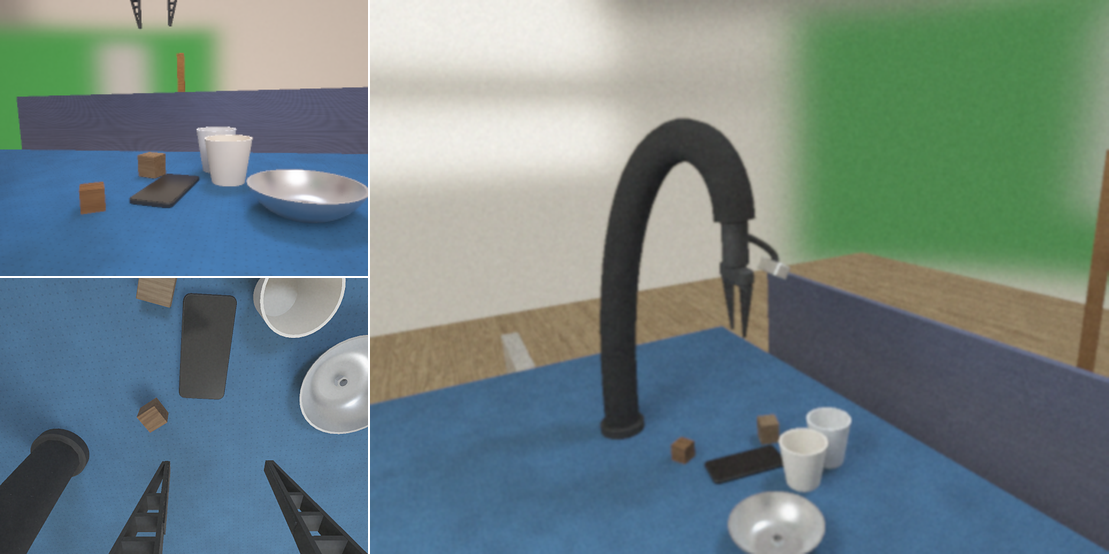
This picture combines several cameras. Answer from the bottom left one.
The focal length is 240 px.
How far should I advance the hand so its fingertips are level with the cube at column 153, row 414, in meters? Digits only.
0.221
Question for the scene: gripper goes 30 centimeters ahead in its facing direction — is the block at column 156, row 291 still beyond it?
no
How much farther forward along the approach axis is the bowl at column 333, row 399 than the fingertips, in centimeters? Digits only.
24.8
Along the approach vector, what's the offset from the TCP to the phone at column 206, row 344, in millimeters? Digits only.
244
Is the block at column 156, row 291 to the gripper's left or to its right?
left
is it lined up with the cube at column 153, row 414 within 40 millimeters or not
no
